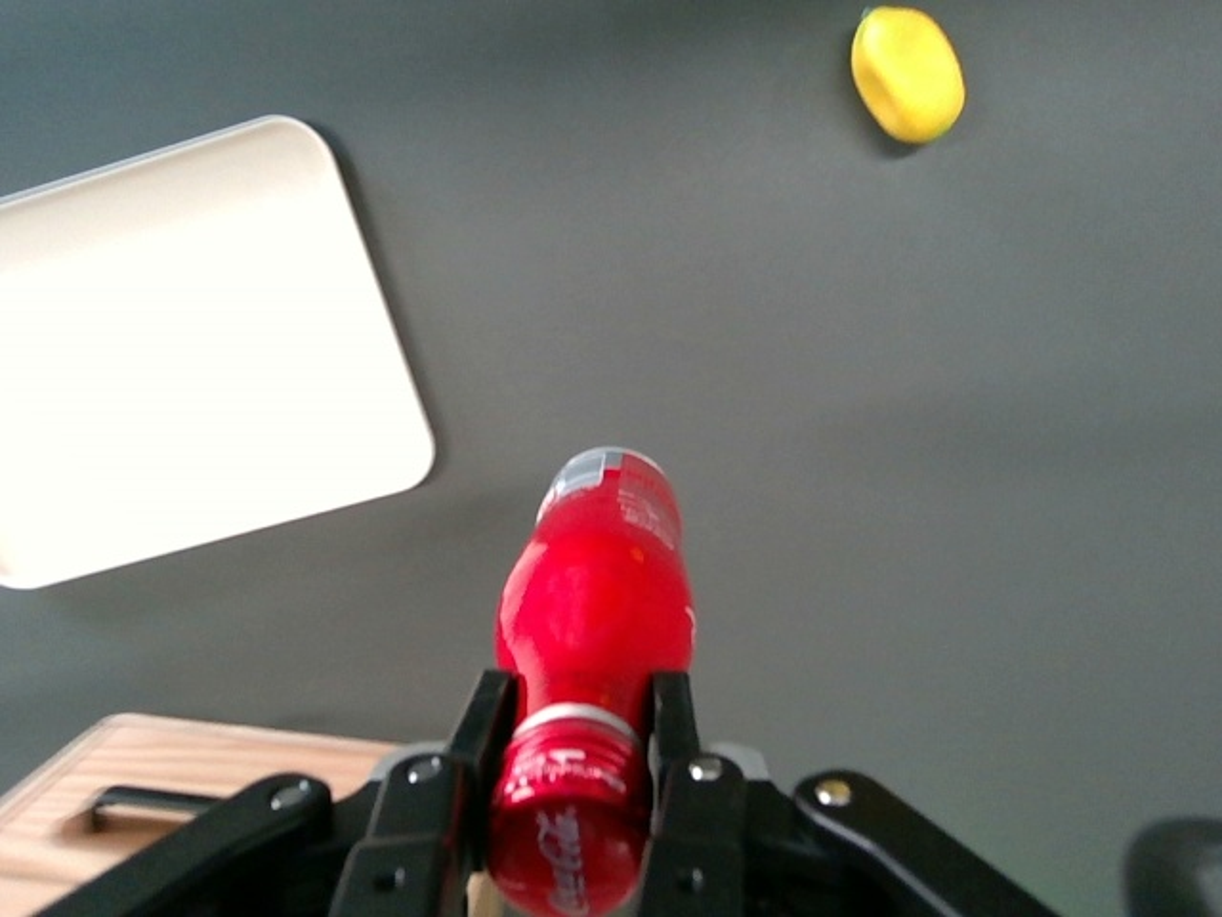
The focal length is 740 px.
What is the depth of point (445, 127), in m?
0.480
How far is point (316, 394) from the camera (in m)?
0.524
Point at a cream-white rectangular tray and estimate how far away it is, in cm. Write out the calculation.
Position in the image: (205, 377)
Edges: (124, 163), (223, 538)
Size in the image = √((223 − 124)² + (538 − 163)²) = 388 px
True size ≈ 26.7 cm
Distance from the camera = focal length × true size / size in the image = 740 × 26.7 / 388 = 50.9 cm
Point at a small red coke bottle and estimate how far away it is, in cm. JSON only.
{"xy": [596, 616], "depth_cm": 14.8}
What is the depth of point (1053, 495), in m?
0.545
